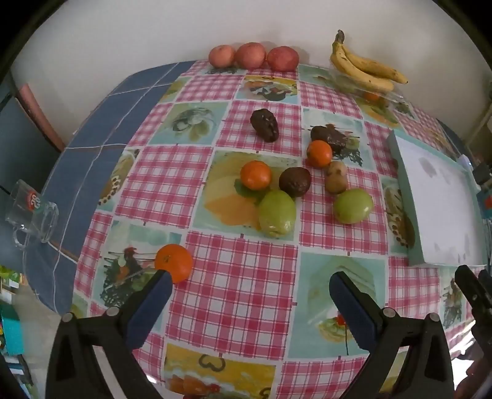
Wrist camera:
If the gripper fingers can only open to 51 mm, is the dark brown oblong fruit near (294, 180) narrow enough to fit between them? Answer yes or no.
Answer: Yes
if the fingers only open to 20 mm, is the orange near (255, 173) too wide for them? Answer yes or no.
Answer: Yes
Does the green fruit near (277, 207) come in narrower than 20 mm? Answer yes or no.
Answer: No
